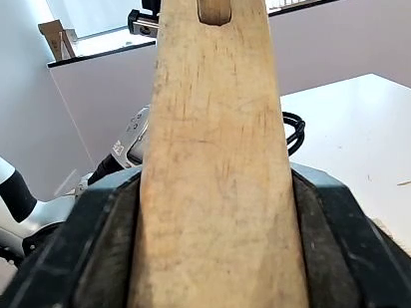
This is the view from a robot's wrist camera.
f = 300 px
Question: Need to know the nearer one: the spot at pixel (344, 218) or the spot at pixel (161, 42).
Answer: From the camera's viewpoint, the closer of the spot at pixel (344, 218) and the spot at pixel (161, 42) is the spot at pixel (344, 218).

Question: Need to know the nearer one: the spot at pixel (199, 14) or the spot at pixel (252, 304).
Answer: From the camera's viewpoint, the closer of the spot at pixel (199, 14) and the spot at pixel (252, 304) is the spot at pixel (252, 304).

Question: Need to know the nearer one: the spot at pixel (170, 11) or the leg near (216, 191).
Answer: From the camera's viewpoint, the closer of the spot at pixel (170, 11) and the leg near (216, 191) is the leg near (216, 191).

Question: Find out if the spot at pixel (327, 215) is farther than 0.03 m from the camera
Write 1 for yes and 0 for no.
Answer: 1

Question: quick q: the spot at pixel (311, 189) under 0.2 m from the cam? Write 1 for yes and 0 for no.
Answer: 1

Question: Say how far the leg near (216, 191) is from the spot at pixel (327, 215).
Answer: A straight line from the leg near (216, 191) to the spot at pixel (327, 215) would be 0.028 m long.

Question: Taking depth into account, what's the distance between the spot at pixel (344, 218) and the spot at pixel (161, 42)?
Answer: The distance of the spot at pixel (344, 218) from the spot at pixel (161, 42) is about 0.083 m.

